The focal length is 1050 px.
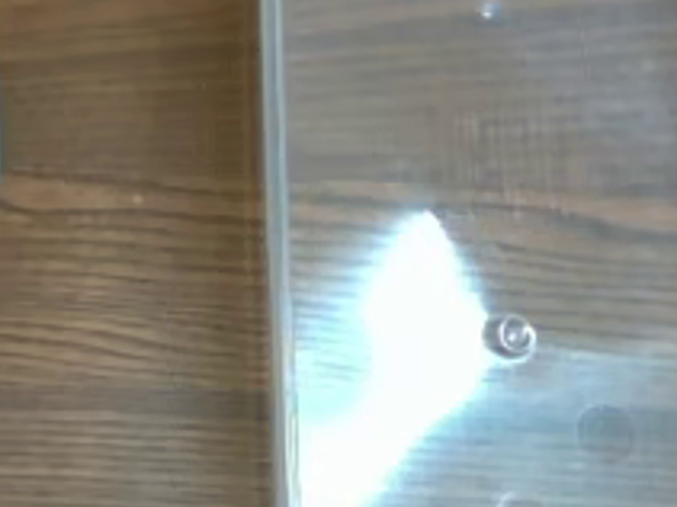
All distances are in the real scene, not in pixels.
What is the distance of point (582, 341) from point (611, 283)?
0.02 metres

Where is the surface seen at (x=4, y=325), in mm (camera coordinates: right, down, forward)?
(-106, 23, 320)

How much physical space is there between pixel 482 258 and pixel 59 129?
148 mm

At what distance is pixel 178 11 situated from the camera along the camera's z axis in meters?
0.37

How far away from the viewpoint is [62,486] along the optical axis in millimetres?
307

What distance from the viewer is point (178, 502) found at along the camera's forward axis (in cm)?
31.3

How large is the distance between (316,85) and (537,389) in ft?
0.41

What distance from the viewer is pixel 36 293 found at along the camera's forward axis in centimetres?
32.6

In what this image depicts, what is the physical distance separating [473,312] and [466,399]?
1.15 inches

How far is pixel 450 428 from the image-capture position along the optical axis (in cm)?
33.8

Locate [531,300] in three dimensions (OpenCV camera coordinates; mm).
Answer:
(61, 16, 358)

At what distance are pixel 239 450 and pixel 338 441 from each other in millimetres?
32

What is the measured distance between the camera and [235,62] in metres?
0.37

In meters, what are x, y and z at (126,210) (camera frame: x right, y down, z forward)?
(-0.071, -0.014, 0.341)

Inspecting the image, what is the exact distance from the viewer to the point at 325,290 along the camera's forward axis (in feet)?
1.13

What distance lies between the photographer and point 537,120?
38.1 cm

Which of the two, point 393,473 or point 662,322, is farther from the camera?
point 662,322

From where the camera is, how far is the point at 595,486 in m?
0.34

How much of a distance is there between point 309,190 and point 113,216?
66 mm
